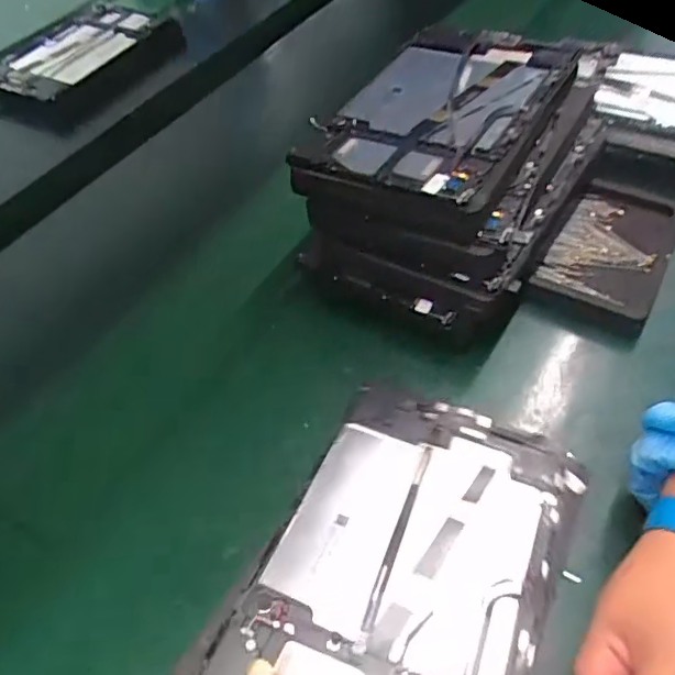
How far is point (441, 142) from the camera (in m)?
0.48
